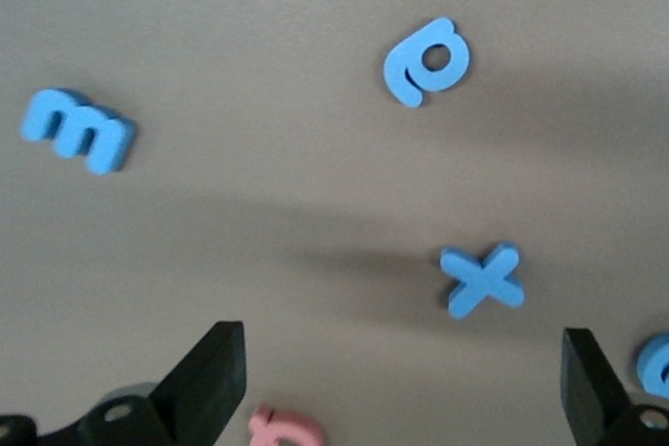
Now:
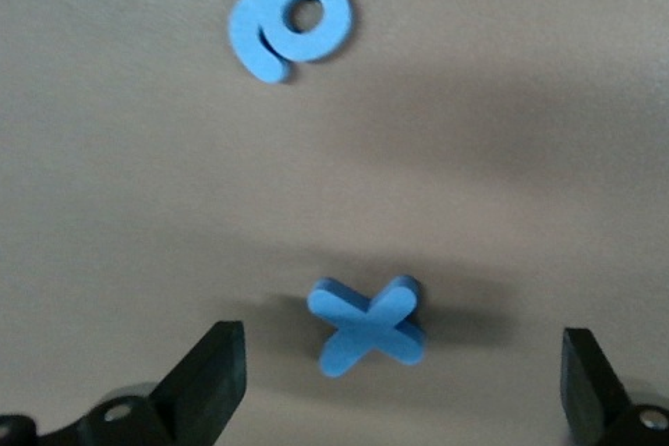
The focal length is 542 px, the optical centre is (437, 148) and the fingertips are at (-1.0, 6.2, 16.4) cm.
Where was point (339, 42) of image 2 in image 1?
[461, 76]
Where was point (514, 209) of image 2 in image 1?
[587, 187]
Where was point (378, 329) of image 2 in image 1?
[491, 281]
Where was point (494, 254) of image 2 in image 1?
[574, 220]
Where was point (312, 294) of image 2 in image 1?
[443, 258]
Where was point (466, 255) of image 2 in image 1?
[554, 222]
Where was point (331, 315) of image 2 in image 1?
[456, 273]
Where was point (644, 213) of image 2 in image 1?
out of view
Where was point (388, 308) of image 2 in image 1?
[498, 265]
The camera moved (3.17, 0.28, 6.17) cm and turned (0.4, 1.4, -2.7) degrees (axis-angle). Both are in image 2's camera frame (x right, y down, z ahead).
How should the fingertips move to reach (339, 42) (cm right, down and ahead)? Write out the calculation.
Same point in image 1: (461, 76)
Lens distortion: small
Corrected for the turn = (461, 76) rotated by (-0.4, -1.4, 2.7) degrees = (451, 81)
Parallax in x = 451 − 339 = 112 px
Pixels from centre = 451 − 437 = 14 px
Depth = (focal length × move right − pixels from centre × move ahead) / parallax = (542 × 3.17 − 14 × 6.17) / 112 = (1718.14 − 86.38) / 112 = 1631.76 / 112 = 14.6 cm
Right of the camera = (x − centre x) × depth / focal length = (339 − 437) × 14.6 / 542 = -2.6 cm
Down from the camera = (y − centre y) × depth / focal length = (42 − 148) × 14.6 / 542 = -2.9 cm
From the fingertips = (right, down, depth) − fingertips = (-2.6, -2.9, 14.6) − (-1.0, 6.2, 16.4) = (-1.6, -9.1, -1.8) cm
Between the fingers? no
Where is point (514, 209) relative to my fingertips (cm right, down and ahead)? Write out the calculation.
Same point in image 1: (587, 187)
Lens distortion: small
Corrected for the turn = (587, 187) rotated by (-0.4, -1.4, 2.7) degrees = (571, 197)
Parallax in x = 571 − 514 = 57 px
Pixels from centre = 571 − 437 = 134 px
Depth = (focal length × move right − pixels from centre × move ahead) / parallax = (542 × 3.17 − 134 × 6.17) / 57 = (1718.14 − 826.78) / 57 = 891.36 / 57 = 15.6 cm
Right of the camera = (x − centre x) × depth / focal length = (514 − 437) × 15.6 / 542 = 2.2 cm
Down from the camera = (y − centre y) × depth / focal length = (209 − 148) × 15.6 / 542 = 1.8 cm
From the fingertips = (right, down, depth) − fingertips = (2.2, 1.8, 15.6) − (-1.0, 6.2, 16.4) = (3.2, -4.4, -0.8) cm
Between the fingers? no
